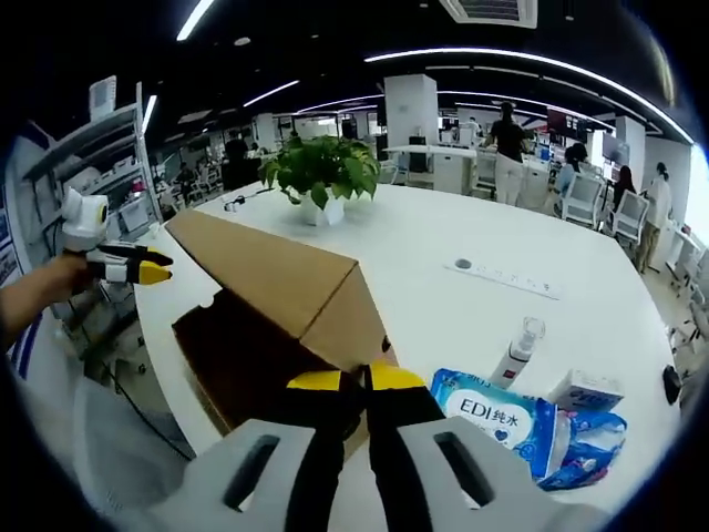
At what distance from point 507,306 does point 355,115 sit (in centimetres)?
650.4

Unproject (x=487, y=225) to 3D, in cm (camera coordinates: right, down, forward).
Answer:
(42.9, -11.9, 66.6)

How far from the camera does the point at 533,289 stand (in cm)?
38.9

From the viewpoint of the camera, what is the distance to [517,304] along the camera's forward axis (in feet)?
1.201

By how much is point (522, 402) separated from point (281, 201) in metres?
1.151

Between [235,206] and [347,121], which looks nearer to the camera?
[235,206]

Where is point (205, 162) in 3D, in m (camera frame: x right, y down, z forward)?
(-3.851, -2.560, 4.680)

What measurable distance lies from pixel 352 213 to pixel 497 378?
27.63 inches

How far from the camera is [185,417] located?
0.709 feet

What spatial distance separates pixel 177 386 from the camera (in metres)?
0.261

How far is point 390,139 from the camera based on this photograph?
16.368 ft

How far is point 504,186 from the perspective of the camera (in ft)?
7.145

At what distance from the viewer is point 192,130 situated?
164.29 inches

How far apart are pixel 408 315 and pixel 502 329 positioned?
6.65 inches

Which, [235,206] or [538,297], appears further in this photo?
[235,206]

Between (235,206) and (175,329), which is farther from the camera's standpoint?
(235,206)

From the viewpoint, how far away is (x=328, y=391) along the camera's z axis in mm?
81
